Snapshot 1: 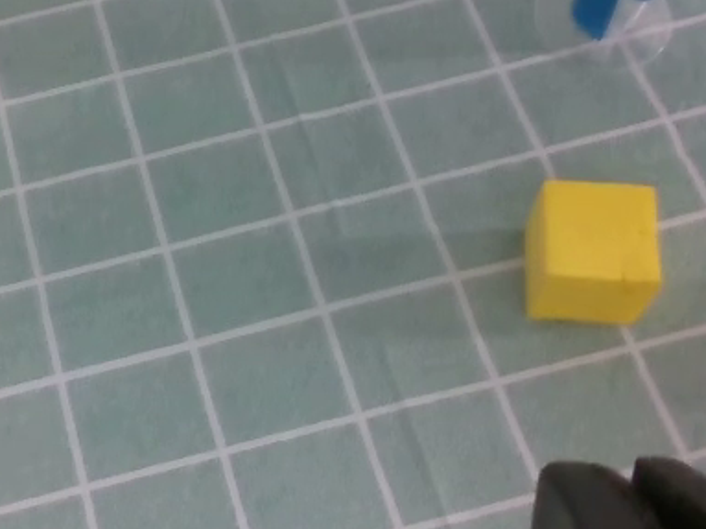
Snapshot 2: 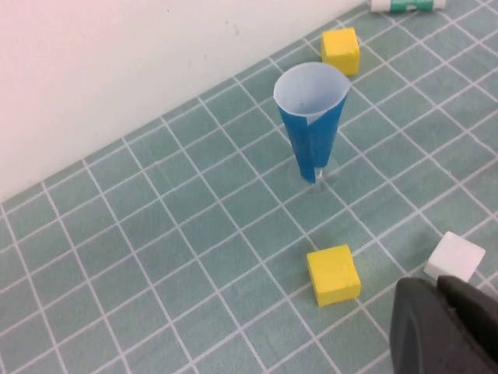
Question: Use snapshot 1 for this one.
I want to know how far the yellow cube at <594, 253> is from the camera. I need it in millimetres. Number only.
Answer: 375

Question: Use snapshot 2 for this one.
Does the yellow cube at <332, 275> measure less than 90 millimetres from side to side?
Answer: Yes.

